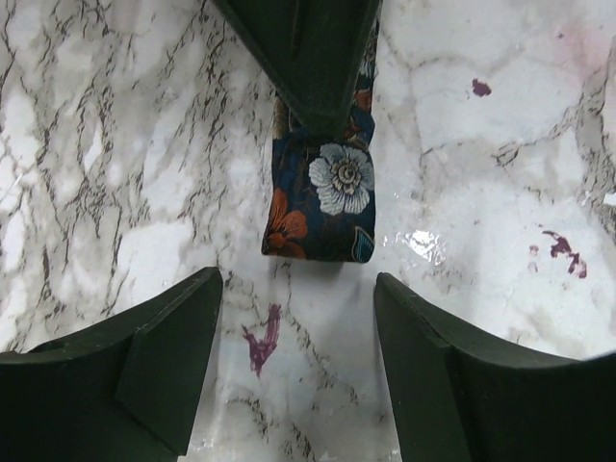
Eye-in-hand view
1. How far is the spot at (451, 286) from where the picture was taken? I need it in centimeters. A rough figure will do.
Roughly 16 cm
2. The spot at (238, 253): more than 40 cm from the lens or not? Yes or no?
No
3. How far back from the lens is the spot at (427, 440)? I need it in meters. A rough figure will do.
Roughly 0.08 m
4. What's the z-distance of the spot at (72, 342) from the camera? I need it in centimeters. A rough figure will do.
Roughly 8 cm
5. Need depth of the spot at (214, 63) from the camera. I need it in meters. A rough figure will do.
Roughly 0.17 m
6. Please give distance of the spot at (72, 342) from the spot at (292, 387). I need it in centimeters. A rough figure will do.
Roughly 9 cm
